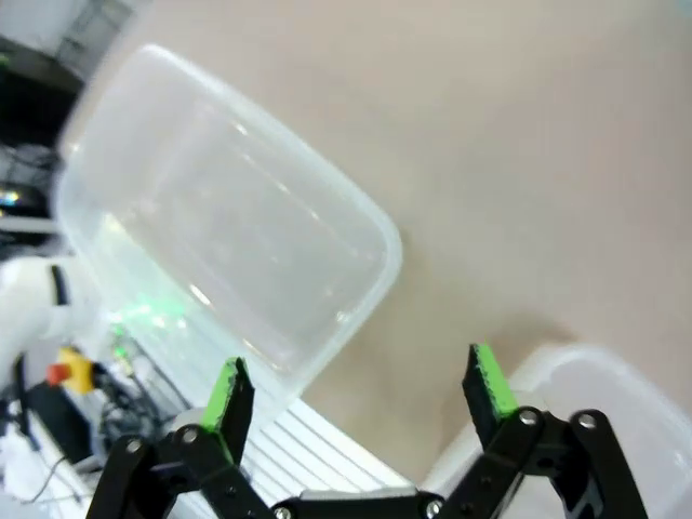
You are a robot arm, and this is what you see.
(1) camera to the spot at pixel (122, 172) distance pls
Give it in m.
Solution: 0.438
(2) Find the depth of the spot at pixel (421, 71). Give it in m.
Solution: 0.338
(3) Checking: how far is the spot at pixel (427, 273) from my camera right now, in m?
Solution: 0.333
(4) From the viewpoint of this shot, is the spot at pixel (363, 364) under 0.19 m away? True or false?
Solution: False.
(5) Work out how far the spot at pixel (564, 34) is from the camera's viewpoint. Give it in m.
Solution: 0.298
(6) how about the spot at pixel (305, 74), is it farther than 0.2 m from the camera
True or false?
Solution: True.
